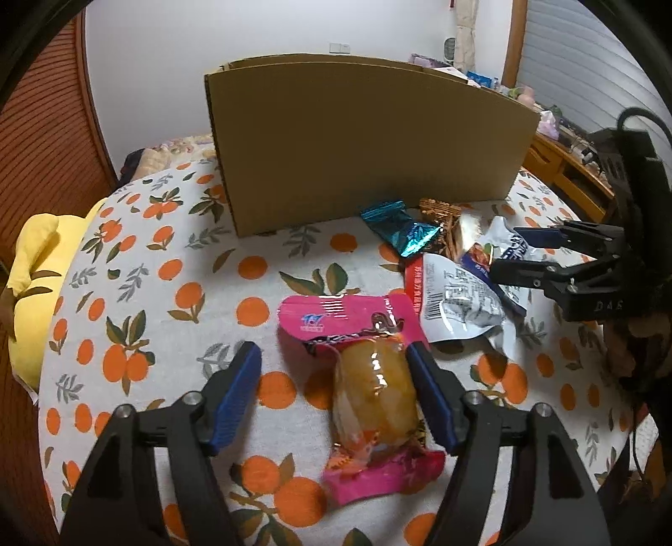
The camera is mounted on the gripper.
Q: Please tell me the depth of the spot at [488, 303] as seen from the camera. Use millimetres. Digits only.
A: 135
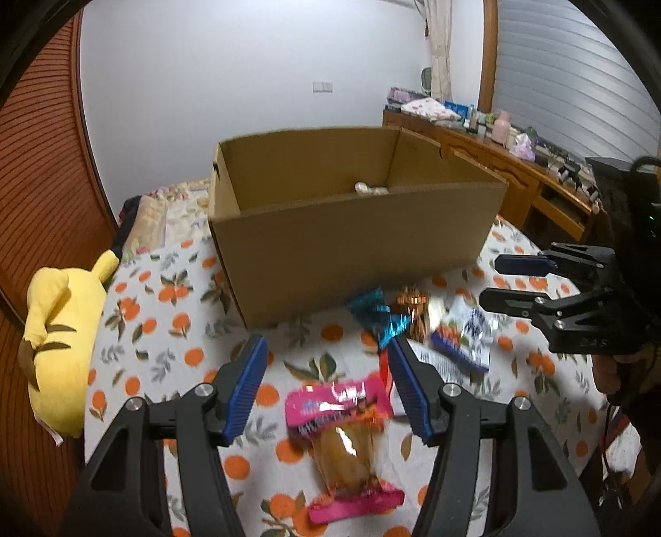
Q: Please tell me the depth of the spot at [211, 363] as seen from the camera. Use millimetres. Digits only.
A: 198
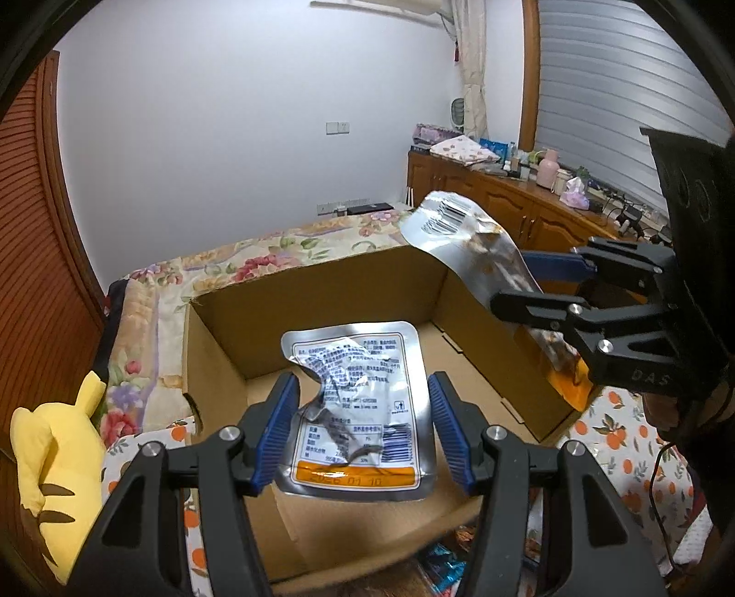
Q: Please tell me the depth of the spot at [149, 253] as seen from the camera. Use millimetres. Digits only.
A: 1499
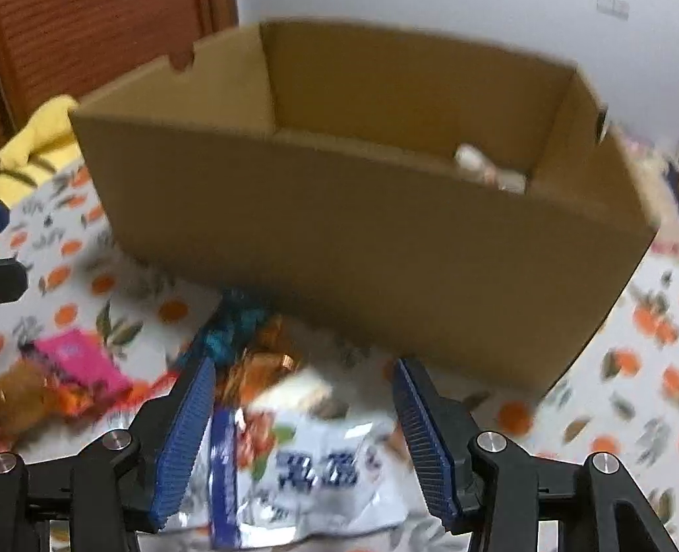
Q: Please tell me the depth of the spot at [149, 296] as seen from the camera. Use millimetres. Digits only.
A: 249
